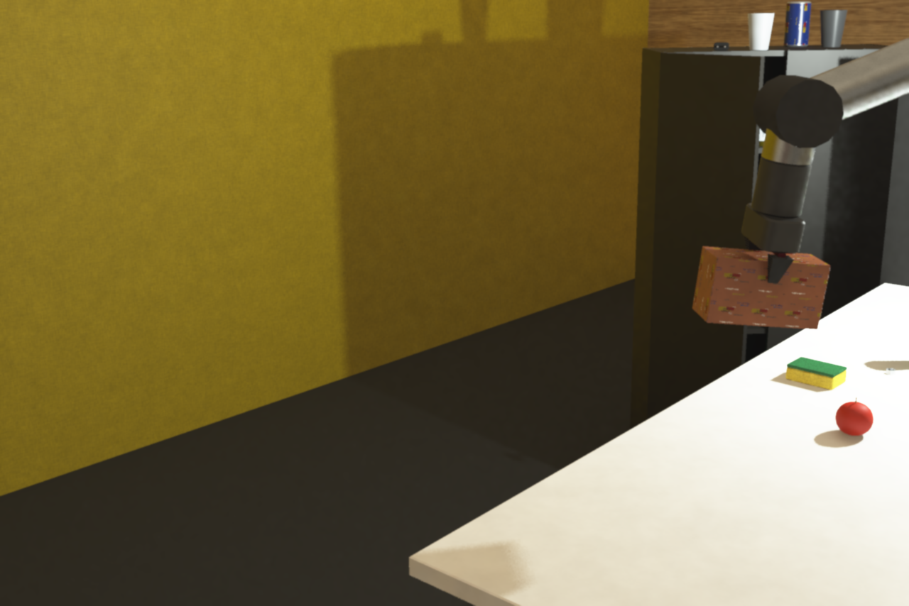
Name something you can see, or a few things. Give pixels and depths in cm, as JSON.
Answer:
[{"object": "sponge", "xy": [816, 372], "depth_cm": 195.7}]

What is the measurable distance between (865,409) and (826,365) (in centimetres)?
26.9

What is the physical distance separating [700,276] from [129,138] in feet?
7.483

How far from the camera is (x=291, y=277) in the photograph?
3878 mm

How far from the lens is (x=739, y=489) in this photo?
5.120 feet

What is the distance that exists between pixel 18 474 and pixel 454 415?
1.459 m

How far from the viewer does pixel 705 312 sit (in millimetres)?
1541

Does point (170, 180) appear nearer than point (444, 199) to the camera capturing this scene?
Yes

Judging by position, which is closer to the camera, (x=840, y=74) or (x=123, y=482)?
(x=840, y=74)

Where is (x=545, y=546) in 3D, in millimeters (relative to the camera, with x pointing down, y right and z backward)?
(330, 122, -1409)

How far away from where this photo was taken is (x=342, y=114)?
3.914 m

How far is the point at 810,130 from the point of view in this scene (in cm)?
143.2

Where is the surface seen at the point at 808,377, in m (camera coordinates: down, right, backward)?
(0.140, 0.670, -1.970)

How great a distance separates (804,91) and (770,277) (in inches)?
10.51

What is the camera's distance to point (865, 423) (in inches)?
67.55

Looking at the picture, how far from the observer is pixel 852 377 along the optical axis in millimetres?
2011

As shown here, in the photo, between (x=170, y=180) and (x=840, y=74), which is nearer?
(x=840, y=74)

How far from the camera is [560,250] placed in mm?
5046
